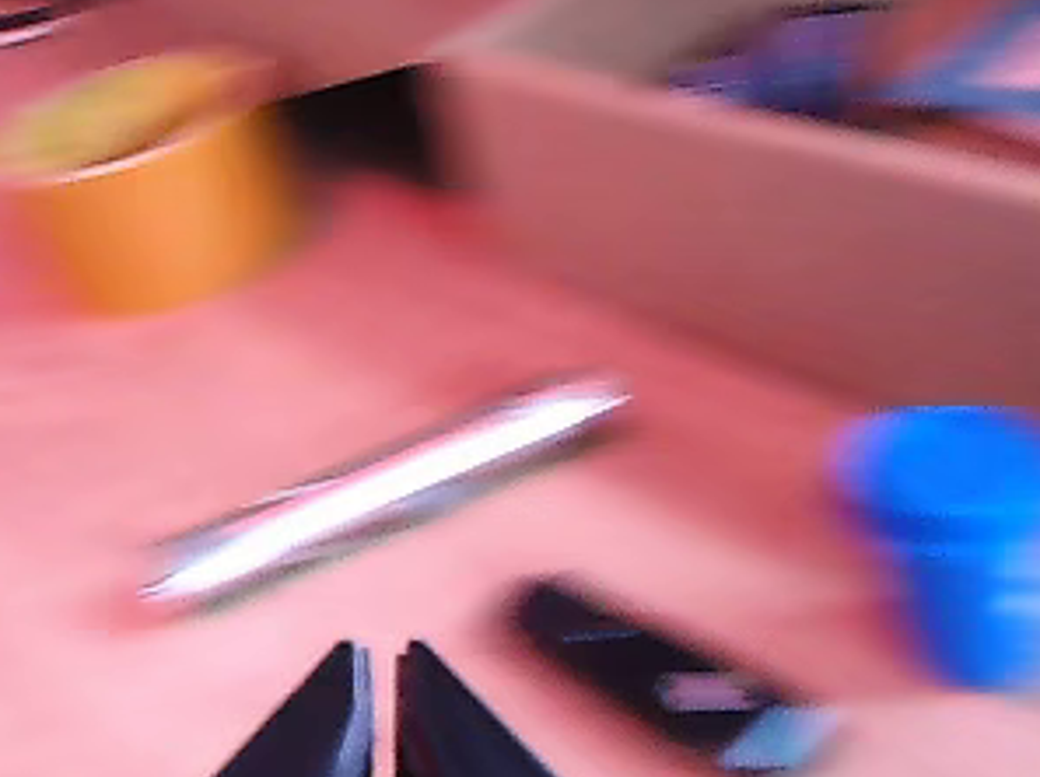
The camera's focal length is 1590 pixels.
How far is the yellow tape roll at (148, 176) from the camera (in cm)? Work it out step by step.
True size ≈ 8.3 cm
Edges: (30, 230), (283, 136)
Size in pixels = √((283 − 30)² + (230 − 136)²) = 270 px
Depth = focal length × true size ÷ size in pixels = 1590 × 8.3 ÷ 270 = 48.9 cm
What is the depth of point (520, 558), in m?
0.344
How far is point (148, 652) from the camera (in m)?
0.351
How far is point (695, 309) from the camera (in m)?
0.382
